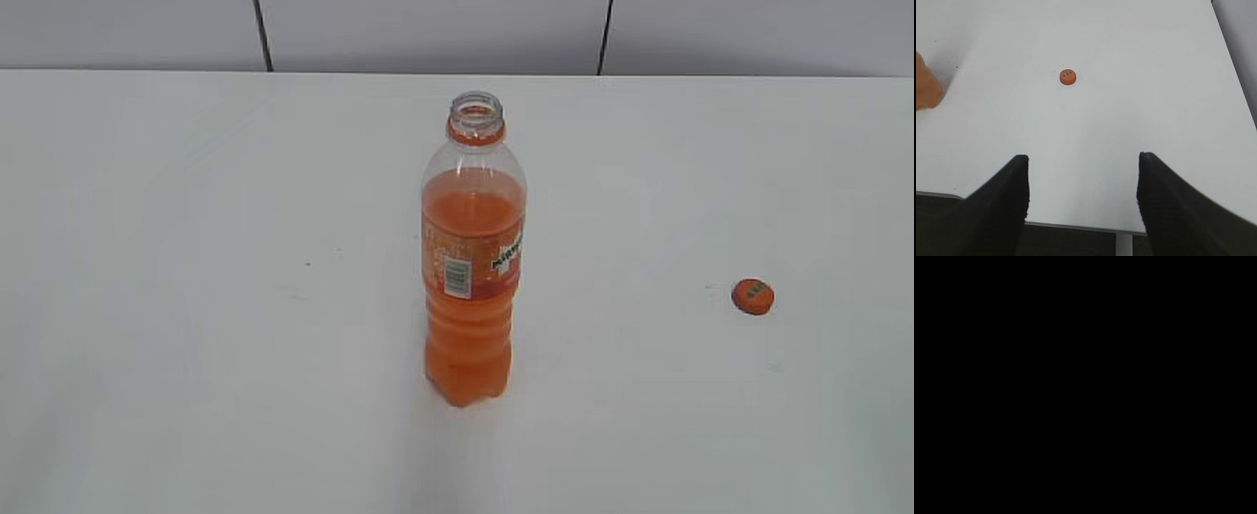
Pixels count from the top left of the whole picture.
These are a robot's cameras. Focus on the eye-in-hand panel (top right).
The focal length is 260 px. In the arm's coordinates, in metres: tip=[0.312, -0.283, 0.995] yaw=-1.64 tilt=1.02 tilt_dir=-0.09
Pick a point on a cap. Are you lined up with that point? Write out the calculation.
Cap: pixel (1068, 77)
Where the gripper would land if it went straight down: (1075, 249)
Error right in the picture ~ -0.015 m
Error up in the picture ~ 0.271 m
Picture right, in the arm's axes = (cos(yaw), sin(yaw)) = (cos(-1.64), sin(-1.64)) = (-0.069, -0.998)
Picture up, in the arm's axes = (-sin(yaw), cos(yaw)) = (0.998, -0.069)
Move = error right * picture right + error up * picture up = -0.015 * (-0.069, -0.998) + 0.271 * (0.998, -0.069) = (0.271, -0.004) m
New position = tip + move = (0.312, -0.283) + (0.271, -0.004) = (0.583, -0.287) m
Length of the move = sqrt(0.271**2 + (-0.004)**2) = 0.271 m
Lined up (within 0.02 m)? 0.271 >= 0.02, so no
